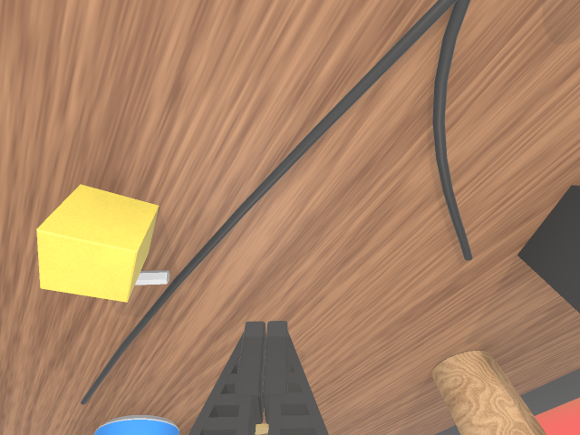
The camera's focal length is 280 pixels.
I want the one farther from the camera, the spot at pixel x=215, y=379 or the spot at pixel x=68, y=27.
=> The spot at pixel x=215, y=379.
What's the range from the camera to the cylinder seen at x=482, y=396?
=> 22.0 cm.
How far is the spot at pixel x=520, y=343 away from the cylinder seen at x=482, y=396?
=> 6.8 cm.
Determine whether the spot at pixel x=37, y=83 or the spot at pixel x=520, y=343 is closer to the camera.
=> The spot at pixel x=37, y=83.
how far the cube seen at x=95, y=244 from the spot at pixel x=116, y=430
=> 23.7 cm.
For the log: distance between the spot at pixel x=37, y=83 and the spot at pixel x=461, y=96?
=> 15.4 cm.
